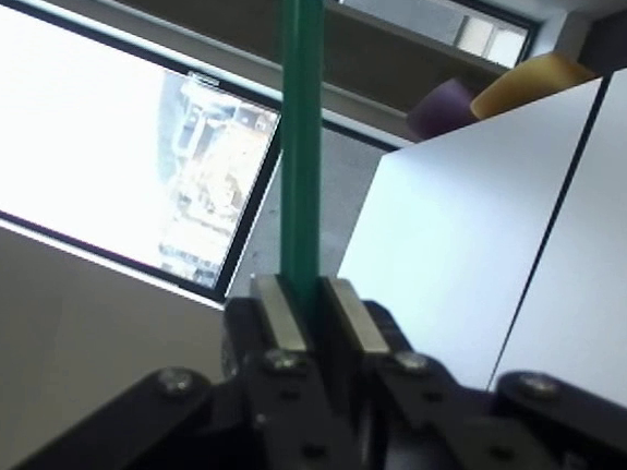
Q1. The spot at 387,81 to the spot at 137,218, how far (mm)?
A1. ~1328 mm

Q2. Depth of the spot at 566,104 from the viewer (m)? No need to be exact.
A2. ~1.92 m

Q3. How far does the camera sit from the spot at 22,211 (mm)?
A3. ~3494 mm

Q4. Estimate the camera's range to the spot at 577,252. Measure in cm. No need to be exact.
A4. ~163 cm

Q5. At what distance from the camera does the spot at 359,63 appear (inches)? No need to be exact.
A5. ~134 in

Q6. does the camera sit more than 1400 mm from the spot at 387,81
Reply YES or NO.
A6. YES

